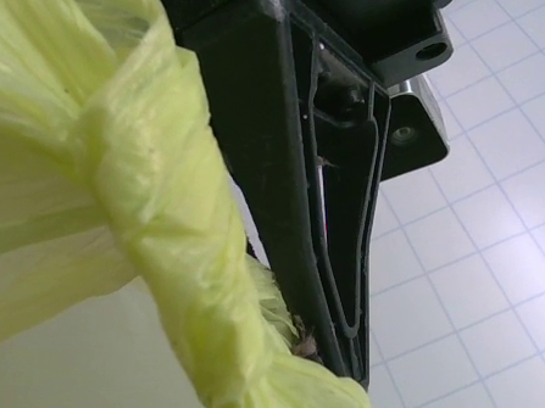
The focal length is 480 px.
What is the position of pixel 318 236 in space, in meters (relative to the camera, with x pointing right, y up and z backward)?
(0.009, -0.006, -0.092)

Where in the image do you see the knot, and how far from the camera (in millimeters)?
[144, 189], 62 millimeters

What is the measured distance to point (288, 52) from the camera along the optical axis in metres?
0.081

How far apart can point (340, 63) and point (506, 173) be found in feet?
2.021

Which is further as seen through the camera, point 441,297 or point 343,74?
point 441,297

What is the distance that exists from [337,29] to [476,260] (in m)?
0.570

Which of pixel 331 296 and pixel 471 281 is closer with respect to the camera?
pixel 331 296

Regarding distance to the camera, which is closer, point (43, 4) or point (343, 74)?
point (43, 4)

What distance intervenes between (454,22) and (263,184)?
2.567 feet

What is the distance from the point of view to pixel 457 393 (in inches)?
21.69

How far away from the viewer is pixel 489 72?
703 millimetres

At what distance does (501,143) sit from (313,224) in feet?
2.134

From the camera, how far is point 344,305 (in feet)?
0.347

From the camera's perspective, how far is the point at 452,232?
626mm

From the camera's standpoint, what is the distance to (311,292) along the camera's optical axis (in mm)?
90

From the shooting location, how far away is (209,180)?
0.229 ft

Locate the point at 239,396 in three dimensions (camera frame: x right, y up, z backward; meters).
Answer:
(-0.004, -0.026, -0.065)

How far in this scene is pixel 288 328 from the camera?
0.293 feet
